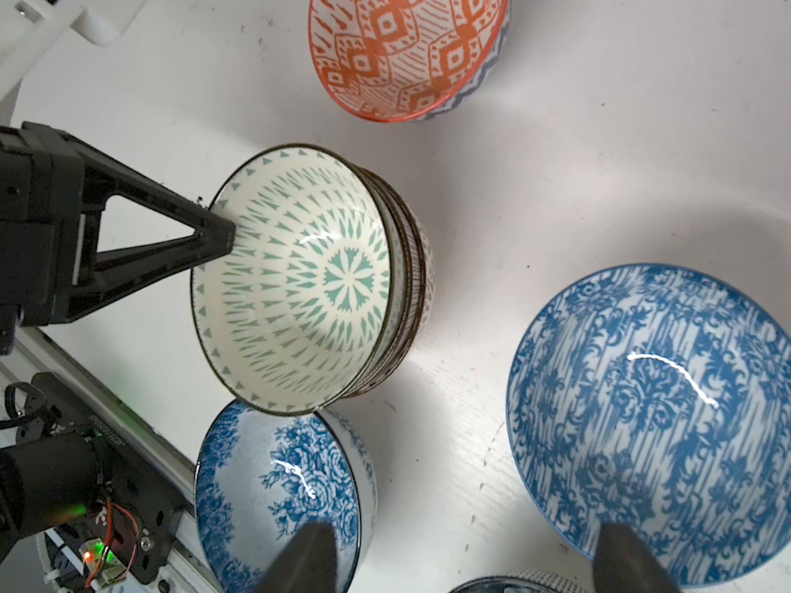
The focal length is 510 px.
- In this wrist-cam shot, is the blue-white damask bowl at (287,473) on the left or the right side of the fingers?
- left
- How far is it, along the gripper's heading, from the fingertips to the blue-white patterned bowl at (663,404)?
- 12.7cm
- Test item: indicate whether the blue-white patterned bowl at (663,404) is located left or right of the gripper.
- right
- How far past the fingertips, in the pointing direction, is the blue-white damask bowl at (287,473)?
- 17.1cm
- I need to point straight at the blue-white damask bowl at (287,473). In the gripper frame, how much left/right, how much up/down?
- left by 10.8cm / down by 17.0cm
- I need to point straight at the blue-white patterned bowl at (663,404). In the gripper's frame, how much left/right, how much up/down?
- right by 9.9cm / down by 7.7cm
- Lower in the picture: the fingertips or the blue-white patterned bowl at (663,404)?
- the fingertips
